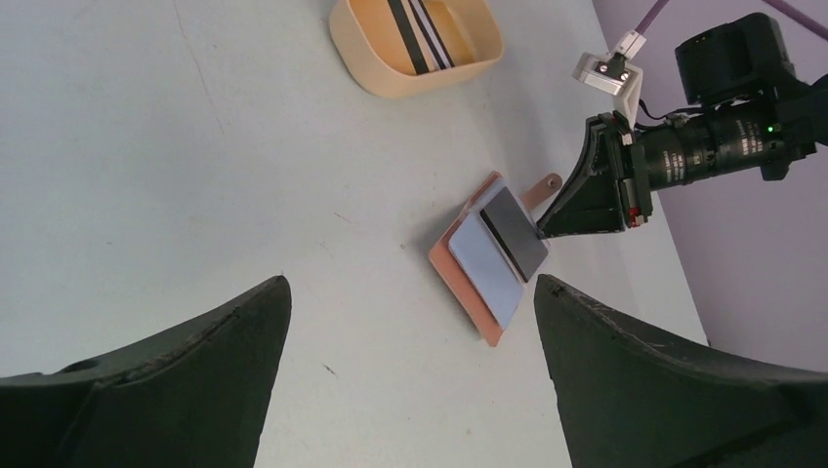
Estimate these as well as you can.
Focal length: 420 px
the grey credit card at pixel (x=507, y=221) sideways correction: Right by 9 cm.
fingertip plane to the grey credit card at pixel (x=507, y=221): 19 cm.
